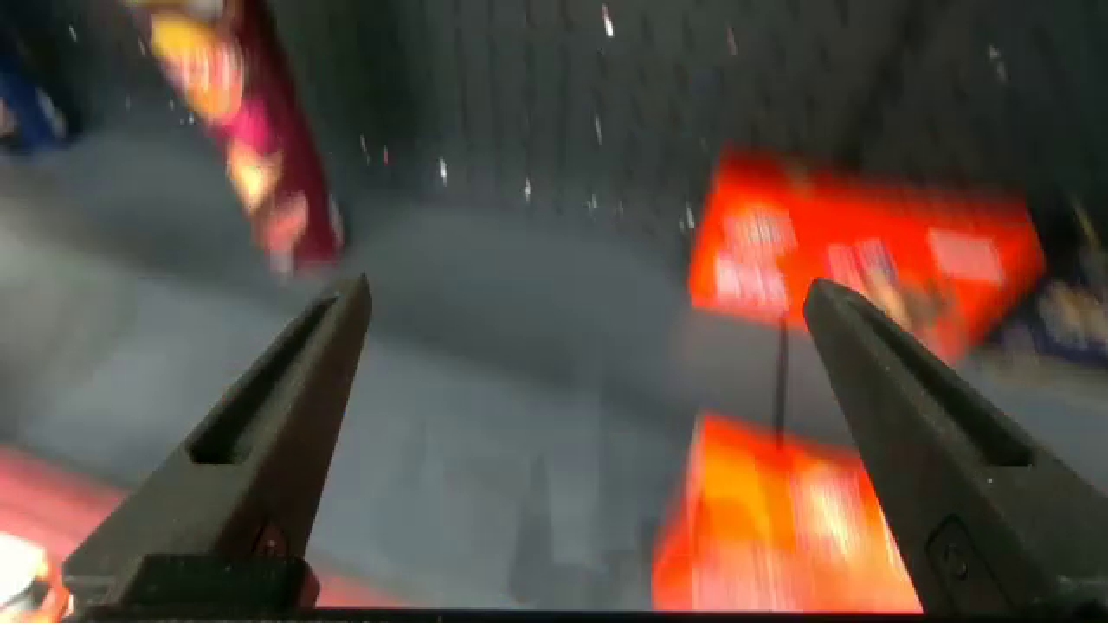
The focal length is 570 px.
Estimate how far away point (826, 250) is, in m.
0.361
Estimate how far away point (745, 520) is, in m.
0.215
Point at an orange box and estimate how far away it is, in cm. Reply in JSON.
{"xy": [932, 250], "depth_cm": 34.4}
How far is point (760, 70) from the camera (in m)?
0.351
